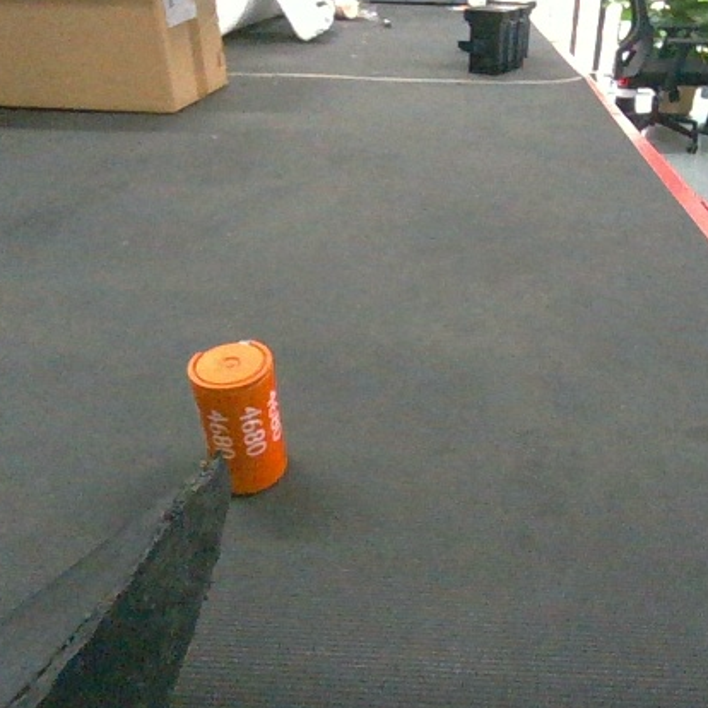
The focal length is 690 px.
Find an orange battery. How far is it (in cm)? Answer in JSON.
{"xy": [238, 414], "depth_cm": 36.7}
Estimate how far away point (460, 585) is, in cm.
35.1
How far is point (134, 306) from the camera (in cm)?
59.1
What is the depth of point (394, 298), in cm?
61.7
